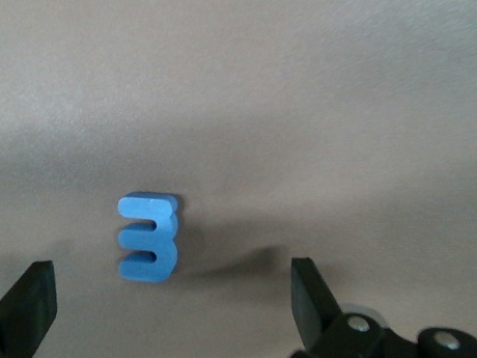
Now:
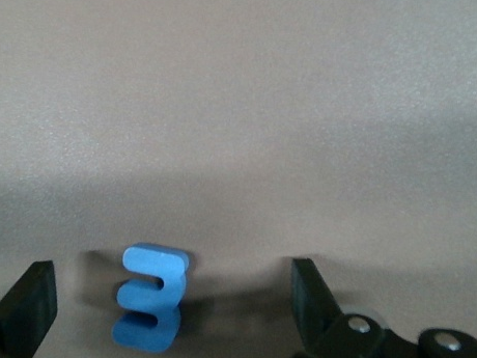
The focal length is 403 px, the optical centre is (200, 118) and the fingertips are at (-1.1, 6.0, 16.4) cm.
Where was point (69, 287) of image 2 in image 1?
[79, 236]
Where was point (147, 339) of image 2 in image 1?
[150, 272]
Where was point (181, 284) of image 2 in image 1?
[173, 223]
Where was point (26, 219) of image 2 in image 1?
[31, 185]
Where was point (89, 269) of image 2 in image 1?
[93, 217]
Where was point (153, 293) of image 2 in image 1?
[149, 233]
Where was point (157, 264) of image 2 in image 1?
[148, 209]
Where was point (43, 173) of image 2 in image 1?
[37, 142]
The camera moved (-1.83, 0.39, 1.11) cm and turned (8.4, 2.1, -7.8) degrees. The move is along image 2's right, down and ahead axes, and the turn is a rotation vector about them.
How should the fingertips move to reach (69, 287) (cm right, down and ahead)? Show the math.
In image 1: (79, 236)
Lens distortion: small
With the camera's turn undone = (79, 236) rotated by (-8.4, -2.1, 7.8) degrees = (36, 285)
Disparity in x = 36 - 69 = -33 px
Pixels from centre = 36 - 200 = -164 px
Depth = (focal length × move right - pixels from centre × move ahead) / disparity = (403 × (-1.83) - (-164) × 1.11) / (-33) = (-737.49 - (-182.04)) / (-33) = -555.45 / (-33) = 16.8 cm
Right of the camera = (x - centre x) × depth / focal length = (69 - 200) × 16.8 / 403 = -5.5 cm
Down from the camera = (y - centre y) × depth / focal length = (287 - 118) × 16.8 / 403 = 7.0 cm
From the fingertips = (right, down, depth) - fingertips = (-5.5, 7.0, 16.8) - (-1.1, 6.0, 16.4) = (-4.4, 1.0, 0.4) cm
Between the fingers? maybe
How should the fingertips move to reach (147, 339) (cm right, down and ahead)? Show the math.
In image 1: (150, 272)
Lens distortion: small
With the camera's turn undone = (150, 272) rotated by (-8.4, -2.1, 7.8) degrees = (105, 335)
Disparity in x = 105 - 147 = -42 px
Pixels from centre = 105 - 200 = -95 px
Depth = (focal length × move right - pixels from centre × move ahead) / disparity = (403 × (-1.83) - (-95) × 1.11) / (-42) = (-737.49 - (-105.45)) / (-42) = -632.04 / (-42) = 15.0 cm
Right of the camera = (x - centre x) × depth / focal length = (147 - 200) × 15.0 / 403 = -2.0 cm
Down from the camera = (y - centre y) × depth / focal length = (339 - 118) × 15.0 / 403 = 8.2 cm
From the fingertips = (right, down, depth) - fingertips = (-2.0, 8.2, 15.0) - (-1.1, 6.0, 16.4) = (-0.9, 2.2, -1.4) cm
Between the fingers? no
